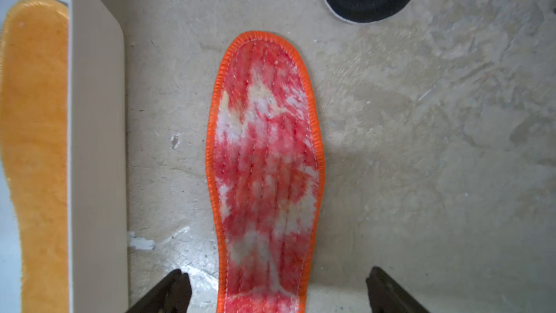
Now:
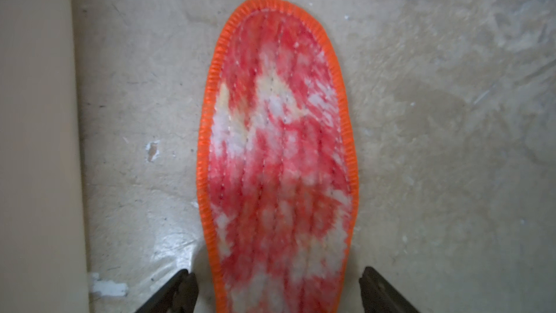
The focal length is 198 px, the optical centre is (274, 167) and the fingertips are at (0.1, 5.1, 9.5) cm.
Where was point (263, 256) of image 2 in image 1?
[254, 217]
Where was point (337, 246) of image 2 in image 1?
[309, 209]
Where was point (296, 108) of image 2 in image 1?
[276, 107]
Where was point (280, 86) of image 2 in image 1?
[265, 91]
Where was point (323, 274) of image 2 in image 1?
[298, 231]
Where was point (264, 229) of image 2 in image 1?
[254, 196]
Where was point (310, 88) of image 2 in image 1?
[287, 93]
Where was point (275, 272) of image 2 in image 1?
[262, 229]
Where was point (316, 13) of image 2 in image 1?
[292, 39]
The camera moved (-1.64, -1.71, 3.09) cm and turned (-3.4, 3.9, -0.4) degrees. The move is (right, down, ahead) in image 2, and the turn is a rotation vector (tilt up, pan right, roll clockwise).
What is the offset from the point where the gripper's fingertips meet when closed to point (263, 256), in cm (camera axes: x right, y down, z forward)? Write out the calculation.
Match in image 1: (254, 217)
Lens distortion: small
Corrected for the turn = (254, 217) rotated by (3.4, -3.9, 0.4) degrees = (240, 205)
Parallax in y = 205 - 256 = -51 px
Pixels from centre = 205 - 167 = 38 px
Depth = (focal length * move down - pixels from centre * move ahead) / parallax = (198 * (-1.71) - 38 * 3.09) / (-51) = (-338.58 - 117.42) / (-51) = -456 / (-51) = 8.9 cm
Right of the camera ~ -0.5 cm
Down from the camera ~ 3.8 cm
From the fingertips = (right, down, depth) - fingertips = (-0.5, 3.8, 8.9) - (0.1, 5.1, 9.5) = (-0.6, -1.3, -0.6) cm
Between the fingers? maybe
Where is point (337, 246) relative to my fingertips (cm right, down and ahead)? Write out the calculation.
Match in image 1: (309, 209)
Lens distortion: small
Corrected for the turn = (309, 209) rotated by (3.4, -3.9, 0.4) degrees = (295, 197)
Parallax in y = 197 - 246 = -49 px
Pixels from centre = 197 - 167 = 30 px
Depth = (focal length * move down - pixels from centre * move ahead) / parallax = (198 * (-1.71) - 30 * 3.09) / (-49) = (-338.58 - 92.7) / (-49) = -431.28 / (-49) = 8.8 cm
Right of the camera ~ 2.8 cm
Down from the camera ~ 3.3 cm
From the fingertips = (right, down, depth) - fingertips = (2.8, 3.3, 8.8) - (0.1, 5.1, 9.5) = (2.7, -1.8, -0.7) cm
Between the fingers? no
